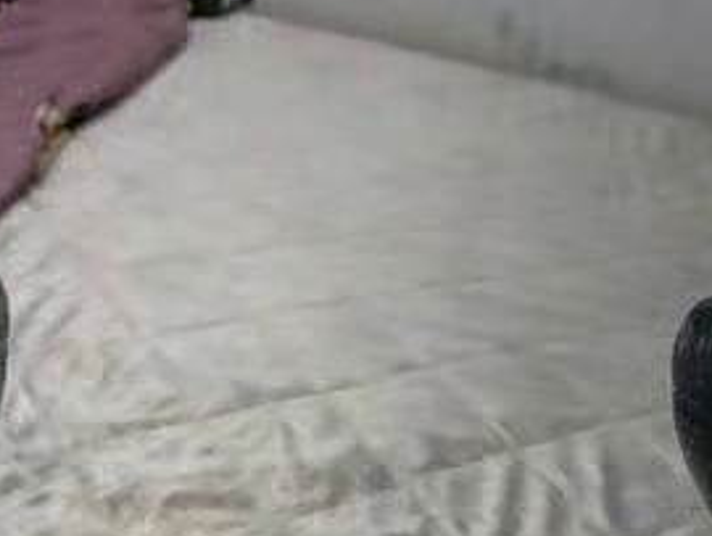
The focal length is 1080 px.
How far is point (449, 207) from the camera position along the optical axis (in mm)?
1034

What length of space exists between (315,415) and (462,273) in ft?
0.841

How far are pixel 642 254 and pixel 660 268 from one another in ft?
0.087

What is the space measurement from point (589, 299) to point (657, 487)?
0.759ft

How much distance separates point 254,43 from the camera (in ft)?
4.417

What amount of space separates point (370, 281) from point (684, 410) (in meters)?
0.783

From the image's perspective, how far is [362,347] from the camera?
0.807 meters

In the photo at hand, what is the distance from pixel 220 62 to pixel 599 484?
0.737m

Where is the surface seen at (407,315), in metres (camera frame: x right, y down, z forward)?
(0.039, 0.037, 0.855)

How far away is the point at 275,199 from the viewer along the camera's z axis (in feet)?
3.239

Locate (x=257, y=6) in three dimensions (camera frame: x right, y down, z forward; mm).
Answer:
(-137, -359, 1466)

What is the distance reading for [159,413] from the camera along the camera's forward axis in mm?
696

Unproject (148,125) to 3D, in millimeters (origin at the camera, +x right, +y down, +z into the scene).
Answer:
(-211, -145, 1078)

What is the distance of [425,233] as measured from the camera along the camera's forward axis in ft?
3.222

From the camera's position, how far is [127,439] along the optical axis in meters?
0.668

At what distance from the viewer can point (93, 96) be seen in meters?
1.070

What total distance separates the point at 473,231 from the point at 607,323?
16.0 cm

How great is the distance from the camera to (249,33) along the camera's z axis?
4.501 ft
